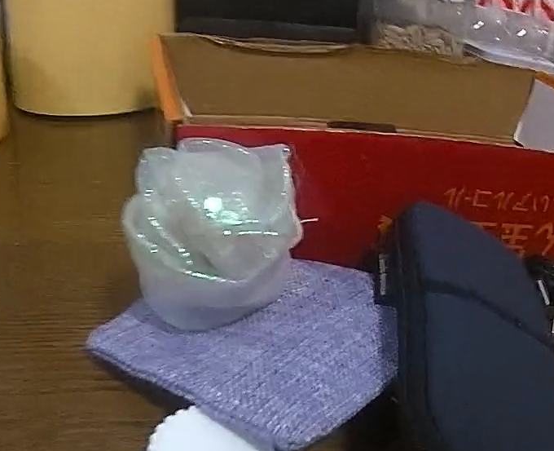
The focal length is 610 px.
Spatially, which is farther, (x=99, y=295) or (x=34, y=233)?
(x=34, y=233)

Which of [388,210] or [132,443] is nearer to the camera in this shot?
[132,443]

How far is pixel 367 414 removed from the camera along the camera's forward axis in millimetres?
197

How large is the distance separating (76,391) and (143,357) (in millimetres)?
28

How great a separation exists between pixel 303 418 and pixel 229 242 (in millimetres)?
55

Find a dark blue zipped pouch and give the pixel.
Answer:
(478, 361)

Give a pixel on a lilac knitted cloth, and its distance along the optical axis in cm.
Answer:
(262,353), 18.5 cm

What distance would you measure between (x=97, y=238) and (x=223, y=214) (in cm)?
13.0

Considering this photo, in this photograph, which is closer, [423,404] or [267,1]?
[423,404]

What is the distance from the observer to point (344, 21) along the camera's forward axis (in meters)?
0.595

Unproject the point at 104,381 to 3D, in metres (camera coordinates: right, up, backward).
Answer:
(-0.059, -0.053, -0.198)

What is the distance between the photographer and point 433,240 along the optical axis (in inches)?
8.63

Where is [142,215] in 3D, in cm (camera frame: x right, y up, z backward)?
(-4.2, 0.3, -18.8)

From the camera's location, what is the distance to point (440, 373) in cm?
16.1

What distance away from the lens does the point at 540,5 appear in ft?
2.235

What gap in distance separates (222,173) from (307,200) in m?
0.069

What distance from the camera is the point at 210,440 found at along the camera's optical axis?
15.9 cm

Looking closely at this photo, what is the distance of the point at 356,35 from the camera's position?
60.4 cm

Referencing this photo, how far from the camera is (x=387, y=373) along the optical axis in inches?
7.24
